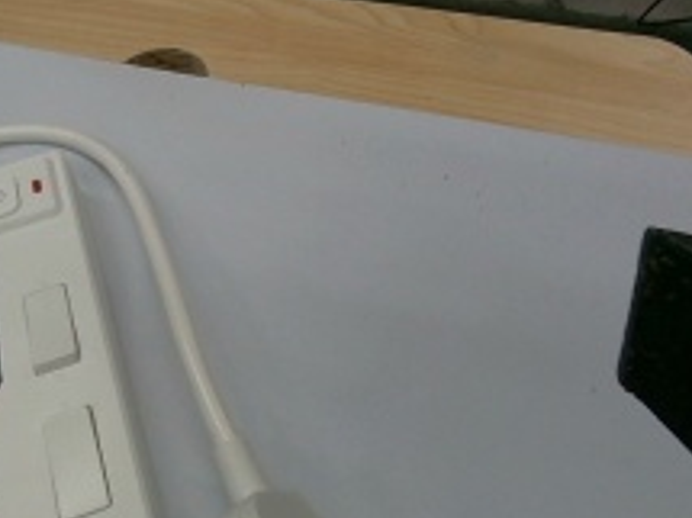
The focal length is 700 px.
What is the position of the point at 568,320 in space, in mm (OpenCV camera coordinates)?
(71, 19, 242)

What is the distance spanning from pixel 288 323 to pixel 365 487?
0.058 meters

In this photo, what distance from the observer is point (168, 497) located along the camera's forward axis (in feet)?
0.671

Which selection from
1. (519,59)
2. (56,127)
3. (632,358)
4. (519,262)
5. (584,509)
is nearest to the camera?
(632,358)

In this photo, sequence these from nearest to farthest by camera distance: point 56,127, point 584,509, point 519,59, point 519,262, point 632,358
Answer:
point 632,358
point 584,509
point 519,262
point 56,127
point 519,59

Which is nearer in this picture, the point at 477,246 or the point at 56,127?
the point at 477,246

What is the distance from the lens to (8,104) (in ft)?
0.968

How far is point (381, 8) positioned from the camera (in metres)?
0.369

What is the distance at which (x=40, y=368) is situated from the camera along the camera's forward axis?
196 mm

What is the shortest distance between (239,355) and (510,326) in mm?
89

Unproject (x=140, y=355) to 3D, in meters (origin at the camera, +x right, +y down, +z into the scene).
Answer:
(-0.069, 0.032, 0.229)

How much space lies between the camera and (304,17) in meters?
0.365

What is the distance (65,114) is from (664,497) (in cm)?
25.9

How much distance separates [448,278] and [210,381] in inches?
3.68

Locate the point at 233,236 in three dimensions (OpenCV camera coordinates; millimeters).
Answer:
(-42, -8, 257)

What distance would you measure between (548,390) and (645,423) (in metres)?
0.027

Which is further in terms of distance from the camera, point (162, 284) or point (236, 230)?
point (236, 230)

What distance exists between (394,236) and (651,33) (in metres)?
1.223

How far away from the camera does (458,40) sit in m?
0.356

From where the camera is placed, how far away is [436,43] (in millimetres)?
353

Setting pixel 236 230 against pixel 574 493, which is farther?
pixel 236 230

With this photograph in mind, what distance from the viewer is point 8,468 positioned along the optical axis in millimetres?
181

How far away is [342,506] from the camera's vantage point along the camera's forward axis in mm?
206
